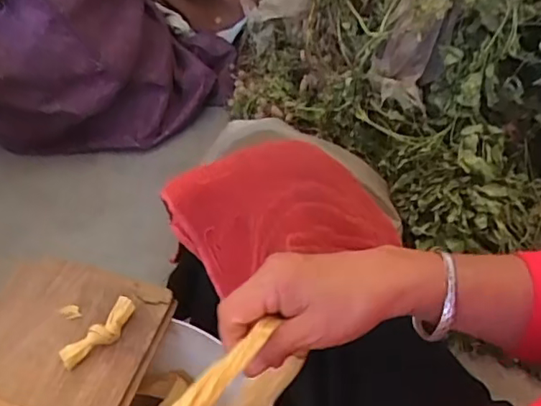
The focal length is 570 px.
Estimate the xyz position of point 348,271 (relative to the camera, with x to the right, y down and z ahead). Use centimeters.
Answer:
(4.9, 4.4, 36.0)

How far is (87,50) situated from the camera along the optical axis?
100.7 centimetres

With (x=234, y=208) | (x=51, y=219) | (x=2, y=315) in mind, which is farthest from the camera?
(x=51, y=219)

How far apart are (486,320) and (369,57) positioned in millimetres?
606

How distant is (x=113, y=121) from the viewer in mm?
1179

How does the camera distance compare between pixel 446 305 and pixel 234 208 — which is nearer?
pixel 446 305

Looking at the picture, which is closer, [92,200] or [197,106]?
[92,200]

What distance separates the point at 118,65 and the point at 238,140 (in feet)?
1.386

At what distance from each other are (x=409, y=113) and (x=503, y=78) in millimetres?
149

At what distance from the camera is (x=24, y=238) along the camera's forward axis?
1.036m

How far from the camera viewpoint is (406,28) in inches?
34.14

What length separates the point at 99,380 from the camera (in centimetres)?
48.5

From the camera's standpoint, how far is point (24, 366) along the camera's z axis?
49.0cm

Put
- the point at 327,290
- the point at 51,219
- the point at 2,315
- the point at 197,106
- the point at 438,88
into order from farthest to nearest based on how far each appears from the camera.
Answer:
the point at 197,106, the point at 51,219, the point at 438,88, the point at 2,315, the point at 327,290

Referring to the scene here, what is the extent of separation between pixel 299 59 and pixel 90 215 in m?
0.529

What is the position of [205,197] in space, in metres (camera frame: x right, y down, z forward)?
(-0.056, -0.004, 0.489)

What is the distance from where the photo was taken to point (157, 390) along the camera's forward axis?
1.991 feet

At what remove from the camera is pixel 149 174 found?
115.6 centimetres

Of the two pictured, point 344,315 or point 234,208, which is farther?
point 234,208

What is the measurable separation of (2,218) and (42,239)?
0.252 ft

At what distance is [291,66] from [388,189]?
1.459 ft

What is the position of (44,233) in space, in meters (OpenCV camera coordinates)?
(-0.411, 0.056, 1.041)

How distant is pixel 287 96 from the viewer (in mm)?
1187
